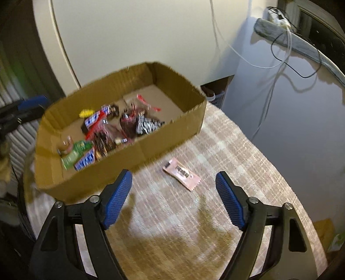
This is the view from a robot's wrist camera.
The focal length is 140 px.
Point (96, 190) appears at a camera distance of 16 cm.
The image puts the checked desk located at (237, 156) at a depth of 19 cm.
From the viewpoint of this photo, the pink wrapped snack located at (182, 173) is 17 cm away.
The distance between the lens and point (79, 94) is 20 cm.
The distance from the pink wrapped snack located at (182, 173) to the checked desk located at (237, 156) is 9 cm.
